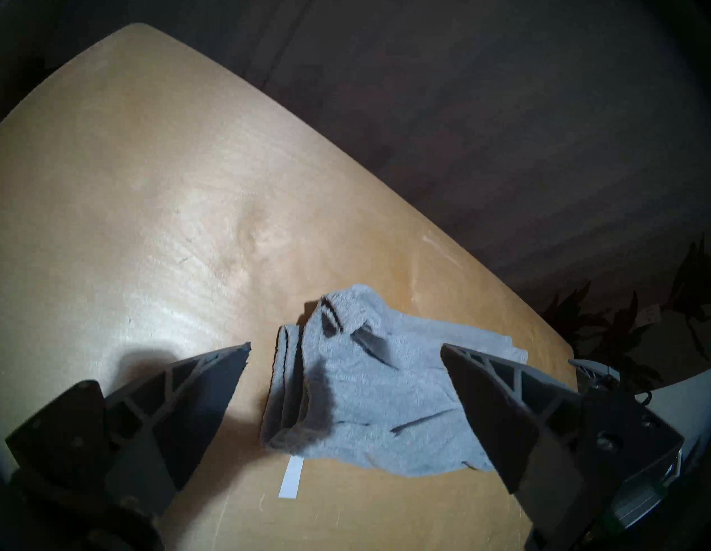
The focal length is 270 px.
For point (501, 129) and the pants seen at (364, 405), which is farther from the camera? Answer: point (501, 129)
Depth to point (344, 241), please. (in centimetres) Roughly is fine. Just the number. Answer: 31
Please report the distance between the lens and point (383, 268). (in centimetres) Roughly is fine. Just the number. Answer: 33
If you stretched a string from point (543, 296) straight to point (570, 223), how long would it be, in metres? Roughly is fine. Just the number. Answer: 0.49
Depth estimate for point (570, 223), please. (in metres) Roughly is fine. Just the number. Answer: 1.01
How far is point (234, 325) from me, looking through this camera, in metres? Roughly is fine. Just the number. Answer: 0.21
